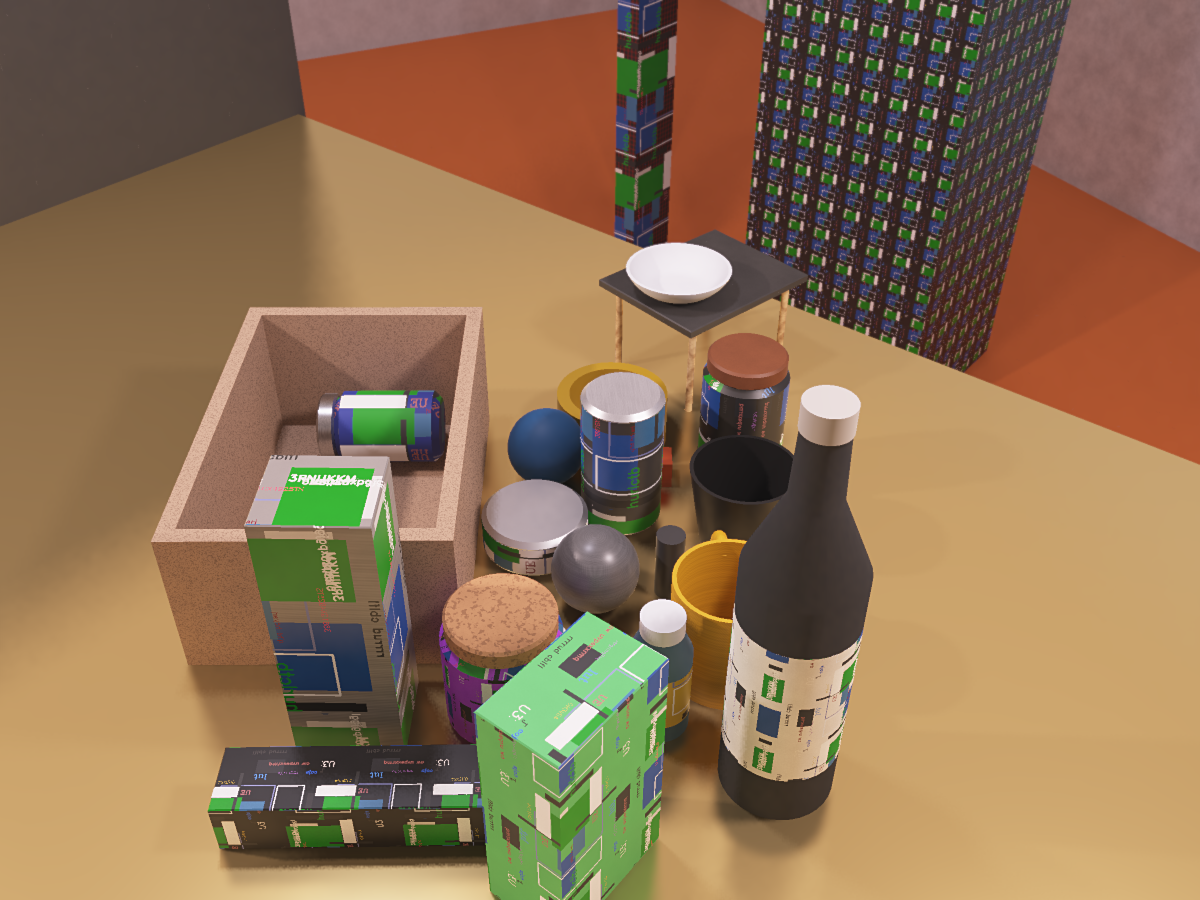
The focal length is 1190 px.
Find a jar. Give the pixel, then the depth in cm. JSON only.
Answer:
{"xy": [491, 640], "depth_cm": 75.6}

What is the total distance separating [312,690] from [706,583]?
286mm

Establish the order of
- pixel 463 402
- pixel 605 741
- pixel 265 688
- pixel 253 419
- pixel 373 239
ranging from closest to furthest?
1. pixel 605 741
2. pixel 265 688
3. pixel 463 402
4. pixel 253 419
5. pixel 373 239

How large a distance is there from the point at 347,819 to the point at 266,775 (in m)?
0.059

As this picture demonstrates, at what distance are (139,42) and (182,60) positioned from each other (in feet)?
0.209

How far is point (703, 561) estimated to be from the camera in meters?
0.850

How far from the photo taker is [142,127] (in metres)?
1.494

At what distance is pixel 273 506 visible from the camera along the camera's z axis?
0.690m

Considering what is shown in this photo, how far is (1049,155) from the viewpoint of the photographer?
3314mm

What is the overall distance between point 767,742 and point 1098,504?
0.453 metres

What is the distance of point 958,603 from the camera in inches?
36.15

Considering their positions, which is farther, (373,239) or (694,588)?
(373,239)

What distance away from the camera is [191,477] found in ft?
2.772

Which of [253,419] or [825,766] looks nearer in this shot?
[825,766]

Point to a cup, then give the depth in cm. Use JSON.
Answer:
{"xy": [737, 480], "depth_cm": 96.9}

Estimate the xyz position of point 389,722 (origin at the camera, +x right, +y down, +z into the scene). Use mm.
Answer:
(-137, 178, 780)

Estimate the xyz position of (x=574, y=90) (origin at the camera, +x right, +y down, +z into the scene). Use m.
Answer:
(-0.081, -1.144, 3.801)

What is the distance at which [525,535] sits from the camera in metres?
0.925

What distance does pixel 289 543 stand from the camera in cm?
68.4
